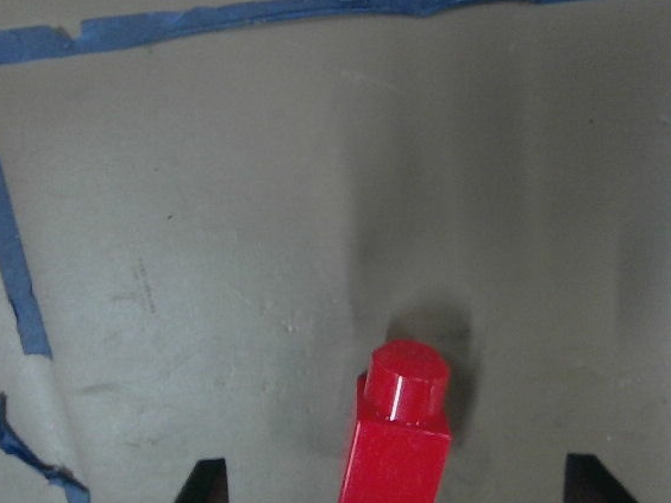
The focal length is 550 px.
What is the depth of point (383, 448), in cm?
17.7
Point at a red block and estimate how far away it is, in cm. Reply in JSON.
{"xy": [401, 437], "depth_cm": 17.6}
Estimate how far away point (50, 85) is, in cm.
17.5
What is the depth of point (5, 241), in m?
0.190
